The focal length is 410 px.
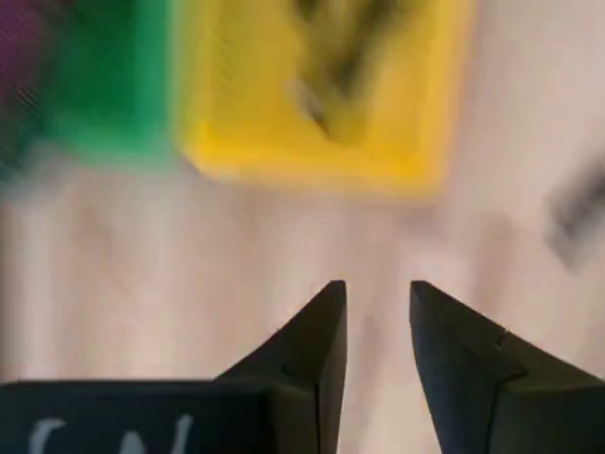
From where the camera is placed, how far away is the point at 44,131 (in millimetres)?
178

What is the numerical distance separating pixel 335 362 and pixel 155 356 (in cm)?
22.5

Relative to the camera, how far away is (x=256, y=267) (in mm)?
251

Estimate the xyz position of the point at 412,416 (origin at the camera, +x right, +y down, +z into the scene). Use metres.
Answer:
(0.073, 0.125, 0.261)

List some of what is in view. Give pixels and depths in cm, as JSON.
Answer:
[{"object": "yellow bin", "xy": [316, 93], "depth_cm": 22.3}]

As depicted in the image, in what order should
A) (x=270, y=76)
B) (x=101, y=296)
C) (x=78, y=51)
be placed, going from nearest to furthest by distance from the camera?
(x=78, y=51) < (x=270, y=76) < (x=101, y=296)

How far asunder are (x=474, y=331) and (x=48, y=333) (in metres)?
0.28

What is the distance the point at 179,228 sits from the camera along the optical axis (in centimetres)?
25.1

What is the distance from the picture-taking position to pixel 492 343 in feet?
0.22

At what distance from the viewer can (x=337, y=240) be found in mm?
242

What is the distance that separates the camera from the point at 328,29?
21.9 cm

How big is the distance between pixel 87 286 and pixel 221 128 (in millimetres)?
141

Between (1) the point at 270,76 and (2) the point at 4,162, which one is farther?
(1) the point at 270,76

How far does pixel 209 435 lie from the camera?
3.7cm

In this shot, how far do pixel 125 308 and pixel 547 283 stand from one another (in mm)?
261

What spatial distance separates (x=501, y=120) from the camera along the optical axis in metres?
0.22

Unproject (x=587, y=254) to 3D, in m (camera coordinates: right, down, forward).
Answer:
(0.171, 0.016, 0.227)
